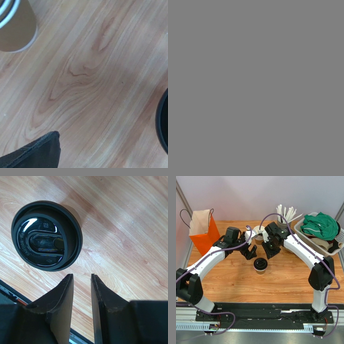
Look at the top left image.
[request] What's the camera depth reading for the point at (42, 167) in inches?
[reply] 4.8 inches
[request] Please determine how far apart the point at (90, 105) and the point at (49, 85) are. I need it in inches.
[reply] 2.2 inches
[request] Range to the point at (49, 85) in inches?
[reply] 13.0 inches
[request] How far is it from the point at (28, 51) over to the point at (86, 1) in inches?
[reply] 3.8 inches
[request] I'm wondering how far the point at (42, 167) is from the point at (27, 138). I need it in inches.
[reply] 8.2 inches
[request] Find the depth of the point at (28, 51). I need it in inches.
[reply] 13.5 inches
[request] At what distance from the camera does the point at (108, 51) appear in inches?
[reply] 12.9 inches
